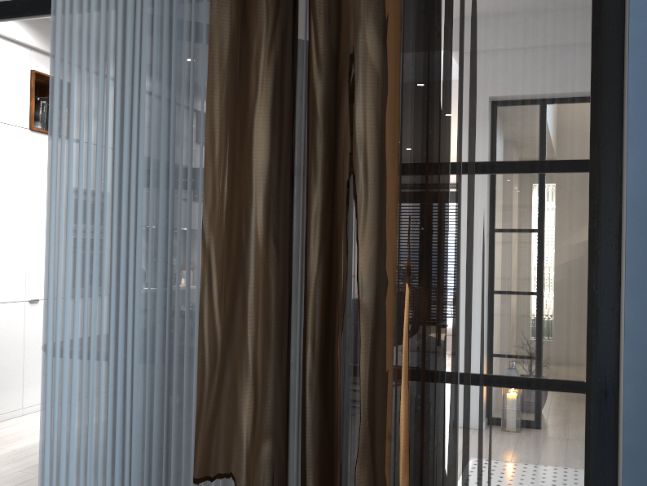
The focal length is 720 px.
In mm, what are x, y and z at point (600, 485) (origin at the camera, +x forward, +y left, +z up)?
(1630, -633, -553)

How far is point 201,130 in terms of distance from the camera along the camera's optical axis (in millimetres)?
1701

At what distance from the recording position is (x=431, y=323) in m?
1.53

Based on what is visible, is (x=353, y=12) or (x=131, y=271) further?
(x=131, y=271)

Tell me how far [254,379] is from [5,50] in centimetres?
528

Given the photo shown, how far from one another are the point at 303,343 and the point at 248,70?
590 mm

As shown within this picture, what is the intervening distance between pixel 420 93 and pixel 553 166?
1.28ft

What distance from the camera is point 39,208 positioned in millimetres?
6234

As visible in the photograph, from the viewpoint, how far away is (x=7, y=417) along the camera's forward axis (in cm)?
592

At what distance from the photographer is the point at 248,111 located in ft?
5.04

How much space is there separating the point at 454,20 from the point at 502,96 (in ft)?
0.75

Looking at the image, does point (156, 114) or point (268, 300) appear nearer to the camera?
point (268, 300)

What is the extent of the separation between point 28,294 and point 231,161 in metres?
5.16

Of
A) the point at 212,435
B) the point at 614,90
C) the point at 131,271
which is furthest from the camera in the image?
the point at 131,271

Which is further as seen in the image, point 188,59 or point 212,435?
point 188,59

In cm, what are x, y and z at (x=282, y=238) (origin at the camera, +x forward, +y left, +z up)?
(155, 9, 1)

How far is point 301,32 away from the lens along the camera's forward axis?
5.39 ft

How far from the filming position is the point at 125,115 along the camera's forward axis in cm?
177

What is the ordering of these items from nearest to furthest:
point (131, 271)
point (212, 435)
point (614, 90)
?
point (212, 435), point (614, 90), point (131, 271)

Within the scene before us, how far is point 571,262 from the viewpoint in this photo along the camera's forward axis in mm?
1673

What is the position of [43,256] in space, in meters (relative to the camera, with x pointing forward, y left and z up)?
(6.29, 2.41, -0.12)

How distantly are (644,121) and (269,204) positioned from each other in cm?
94

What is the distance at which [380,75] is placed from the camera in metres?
1.53
